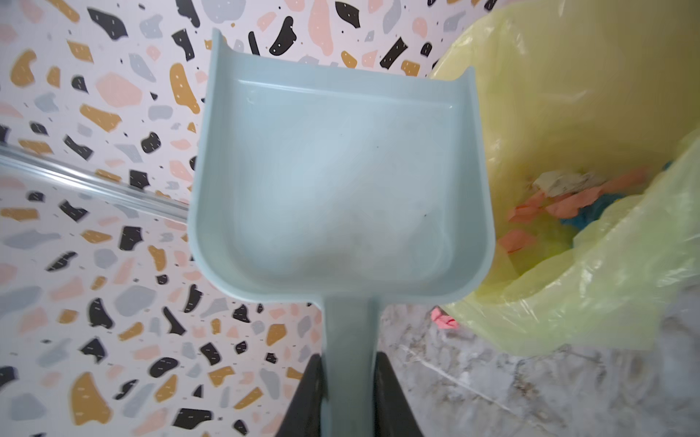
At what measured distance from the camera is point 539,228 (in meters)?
0.358

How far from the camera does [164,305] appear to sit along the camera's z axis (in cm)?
48.7

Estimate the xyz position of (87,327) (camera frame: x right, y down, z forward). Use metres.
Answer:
(-0.426, 0.148, 0.403)

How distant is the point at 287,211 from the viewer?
11.7cm

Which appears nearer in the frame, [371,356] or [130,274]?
[371,356]

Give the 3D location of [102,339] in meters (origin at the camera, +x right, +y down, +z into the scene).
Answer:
(-0.405, 0.169, 0.407)

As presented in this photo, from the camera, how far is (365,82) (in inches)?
5.12

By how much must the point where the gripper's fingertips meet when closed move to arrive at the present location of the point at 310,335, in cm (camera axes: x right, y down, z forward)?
(-9.2, 20.8, 55.7)

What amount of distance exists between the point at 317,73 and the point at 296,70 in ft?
0.035

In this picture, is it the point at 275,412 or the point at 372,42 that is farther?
the point at 275,412

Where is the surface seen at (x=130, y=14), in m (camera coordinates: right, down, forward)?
(-0.313, -0.296, 0.358)

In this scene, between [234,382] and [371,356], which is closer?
[371,356]

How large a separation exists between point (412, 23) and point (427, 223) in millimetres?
466

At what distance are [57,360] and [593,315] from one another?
63.1cm

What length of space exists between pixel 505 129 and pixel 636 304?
231 millimetres

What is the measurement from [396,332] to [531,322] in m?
0.406

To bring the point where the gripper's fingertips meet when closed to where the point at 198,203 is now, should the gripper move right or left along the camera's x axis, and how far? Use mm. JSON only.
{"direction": "left", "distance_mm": 54}

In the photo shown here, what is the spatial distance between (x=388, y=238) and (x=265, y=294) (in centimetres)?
6.2

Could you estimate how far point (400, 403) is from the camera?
0.069 meters

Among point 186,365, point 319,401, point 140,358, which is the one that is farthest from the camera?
point 186,365

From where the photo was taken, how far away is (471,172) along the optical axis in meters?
0.117

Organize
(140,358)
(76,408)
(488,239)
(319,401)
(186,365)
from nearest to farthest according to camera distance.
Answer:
(319,401)
(488,239)
(76,408)
(140,358)
(186,365)

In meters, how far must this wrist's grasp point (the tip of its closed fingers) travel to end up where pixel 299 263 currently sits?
0.046

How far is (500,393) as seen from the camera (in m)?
0.355

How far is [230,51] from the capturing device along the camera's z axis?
0.394 ft

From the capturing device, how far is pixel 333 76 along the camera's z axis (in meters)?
0.128

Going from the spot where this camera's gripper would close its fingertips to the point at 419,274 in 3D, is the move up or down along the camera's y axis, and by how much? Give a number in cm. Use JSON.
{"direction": "up", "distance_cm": 3.1}
